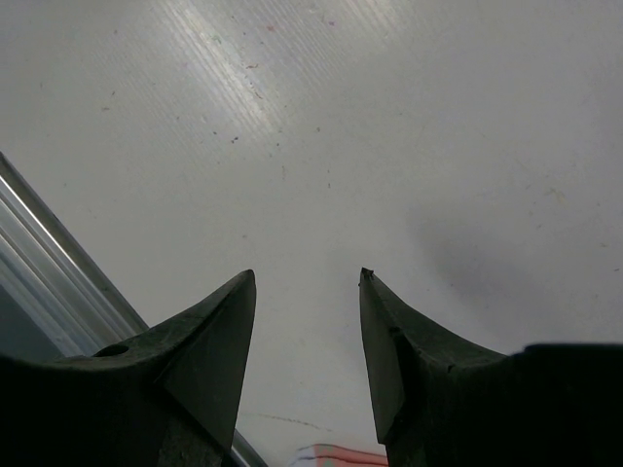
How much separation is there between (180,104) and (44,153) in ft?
0.448

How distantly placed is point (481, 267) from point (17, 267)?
0.412 meters

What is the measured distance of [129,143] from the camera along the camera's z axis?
300mm

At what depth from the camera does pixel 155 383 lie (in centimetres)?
6.1

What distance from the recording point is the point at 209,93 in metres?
0.276

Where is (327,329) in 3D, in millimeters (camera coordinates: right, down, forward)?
(7, 80, 313)

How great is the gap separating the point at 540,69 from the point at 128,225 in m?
0.325

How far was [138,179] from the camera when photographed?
0.308m

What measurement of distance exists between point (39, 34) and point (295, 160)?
219 millimetres

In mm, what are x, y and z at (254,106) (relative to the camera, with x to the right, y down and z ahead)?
(-46, -89, 272)

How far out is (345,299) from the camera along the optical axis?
0.991 feet

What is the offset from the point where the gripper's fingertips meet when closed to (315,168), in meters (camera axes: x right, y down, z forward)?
(0.003, -0.064, 0.127)

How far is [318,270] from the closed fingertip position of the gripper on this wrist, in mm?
151

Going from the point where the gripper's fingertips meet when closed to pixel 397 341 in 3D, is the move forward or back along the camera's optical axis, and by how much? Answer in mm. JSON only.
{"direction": "back", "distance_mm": 68}

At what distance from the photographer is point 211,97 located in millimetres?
276

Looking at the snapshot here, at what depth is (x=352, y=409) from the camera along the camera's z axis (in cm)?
33.2

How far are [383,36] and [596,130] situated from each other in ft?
0.472

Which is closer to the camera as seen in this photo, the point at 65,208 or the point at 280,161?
the point at 280,161

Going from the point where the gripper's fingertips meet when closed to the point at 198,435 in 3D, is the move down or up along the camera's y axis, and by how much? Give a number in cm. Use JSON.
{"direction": "down", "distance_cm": 2.5}

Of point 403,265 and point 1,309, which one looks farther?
point 1,309

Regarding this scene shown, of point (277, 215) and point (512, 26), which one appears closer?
point (512, 26)

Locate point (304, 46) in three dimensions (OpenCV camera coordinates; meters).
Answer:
(-0.010, -0.123, 0.253)

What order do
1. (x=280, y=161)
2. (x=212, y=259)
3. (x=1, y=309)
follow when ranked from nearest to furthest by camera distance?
(x=280, y=161) → (x=212, y=259) → (x=1, y=309)

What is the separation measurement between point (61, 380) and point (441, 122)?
0.249 m

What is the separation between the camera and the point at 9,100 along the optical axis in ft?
1.018

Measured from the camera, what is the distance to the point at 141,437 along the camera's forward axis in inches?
2.43

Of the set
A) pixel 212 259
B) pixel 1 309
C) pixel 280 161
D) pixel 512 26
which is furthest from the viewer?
pixel 1 309
